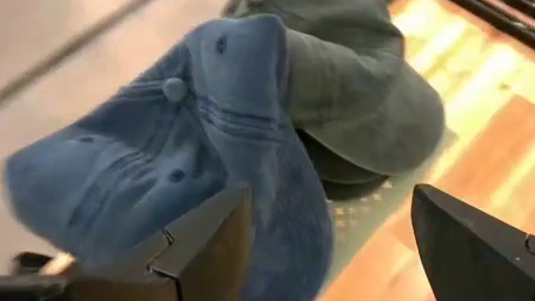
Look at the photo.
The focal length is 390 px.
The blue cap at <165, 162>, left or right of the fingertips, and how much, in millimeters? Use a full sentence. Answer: To be in line with the blue cap at <165, 162>, the fingertips should slide 95 millimeters to the left.
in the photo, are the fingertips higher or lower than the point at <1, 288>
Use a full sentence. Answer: In the photo, the fingertips appear higher than the point at <1, 288>.
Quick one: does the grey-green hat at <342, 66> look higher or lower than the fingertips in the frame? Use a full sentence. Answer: In the frame, the grey-green hat at <342, 66> appears higher than the fingertips.
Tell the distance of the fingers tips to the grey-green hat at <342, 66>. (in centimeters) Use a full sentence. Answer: The grey-green hat at <342, 66> is located 17.5 centimeters from the end effector's fingertips.
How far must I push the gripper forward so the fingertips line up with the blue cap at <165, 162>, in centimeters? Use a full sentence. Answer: In the gripper's forward direction, the gap from the tips to the blue cap at <165, 162> measures 13.1 centimeters.
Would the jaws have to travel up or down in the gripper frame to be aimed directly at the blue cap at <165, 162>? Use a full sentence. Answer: In the gripper's frame, the vertical direction toward the blue cap at <165, 162> is down.
